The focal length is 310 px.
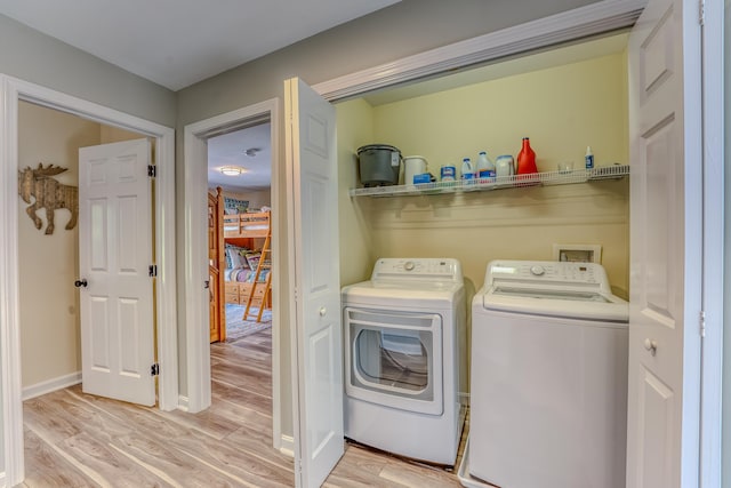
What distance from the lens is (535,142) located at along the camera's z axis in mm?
2131

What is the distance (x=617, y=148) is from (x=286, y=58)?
2113 mm

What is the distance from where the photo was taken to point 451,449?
1650 mm

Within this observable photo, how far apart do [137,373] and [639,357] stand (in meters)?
3.03

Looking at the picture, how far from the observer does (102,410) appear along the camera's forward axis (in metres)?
2.28

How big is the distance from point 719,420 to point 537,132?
6.01 ft

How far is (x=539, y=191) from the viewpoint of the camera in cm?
210

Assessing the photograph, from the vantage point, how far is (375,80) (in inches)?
61.4

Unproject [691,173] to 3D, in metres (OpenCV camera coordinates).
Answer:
(0.84, -0.18, 0.79)

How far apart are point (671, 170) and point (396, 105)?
6.64 ft

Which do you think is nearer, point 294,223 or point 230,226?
point 294,223

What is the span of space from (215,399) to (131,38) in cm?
251

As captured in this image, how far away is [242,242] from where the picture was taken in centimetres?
714

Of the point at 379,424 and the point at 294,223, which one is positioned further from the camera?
the point at 379,424

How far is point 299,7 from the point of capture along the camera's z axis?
60.1 inches

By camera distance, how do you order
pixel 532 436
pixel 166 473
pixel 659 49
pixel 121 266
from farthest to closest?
1. pixel 121 266
2. pixel 166 473
3. pixel 532 436
4. pixel 659 49

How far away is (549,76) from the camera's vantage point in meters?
2.08

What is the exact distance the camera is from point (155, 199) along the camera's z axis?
2305mm

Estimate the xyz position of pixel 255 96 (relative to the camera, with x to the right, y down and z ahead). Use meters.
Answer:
(-0.70, -0.94, 1.95)

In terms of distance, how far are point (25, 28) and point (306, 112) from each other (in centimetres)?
163

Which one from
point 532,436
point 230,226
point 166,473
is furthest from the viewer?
point 230,226

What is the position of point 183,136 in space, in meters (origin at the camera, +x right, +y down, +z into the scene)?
(-1.35, -0.79, 2.27)

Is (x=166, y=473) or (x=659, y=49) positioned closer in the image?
(x=659, y=49)
